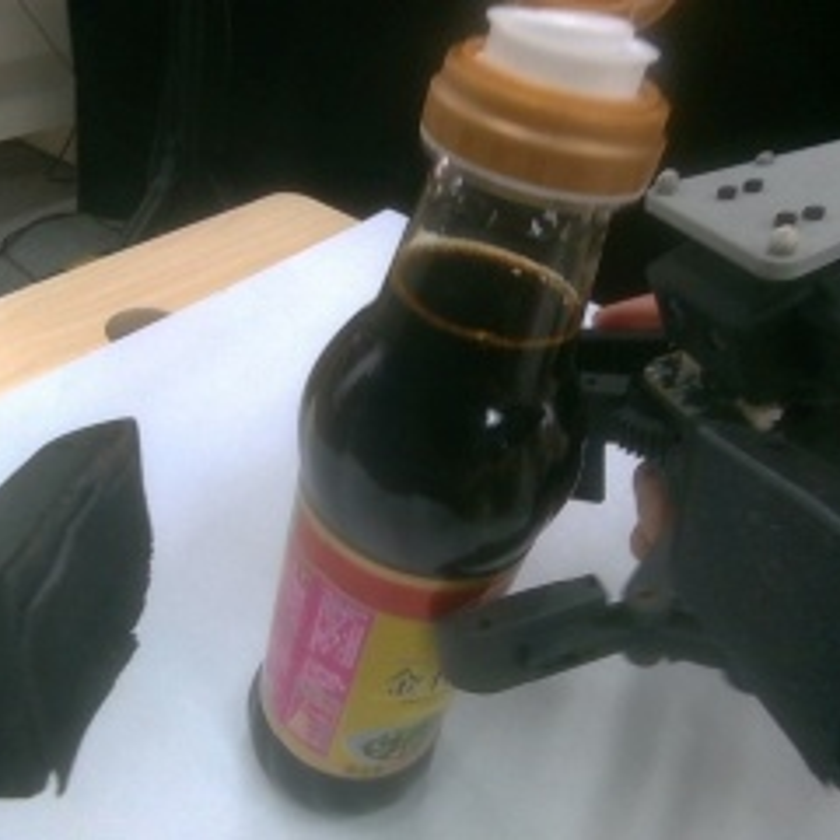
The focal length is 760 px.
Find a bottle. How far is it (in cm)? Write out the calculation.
Location: (442, 407)
Endpoints: (312, 373), (580, 442)
Span in pixels = √((580 − 312)² + (442 − 373)²) = 277 px
Real span ≈ 5.9 cm
Distance = focal length × real span ÷ span in pixels = 760 × 5.9 ÷ 277 = 16.2 cm
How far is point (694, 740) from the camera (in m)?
0.298
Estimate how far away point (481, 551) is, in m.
0.162
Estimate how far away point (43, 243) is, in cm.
175.5
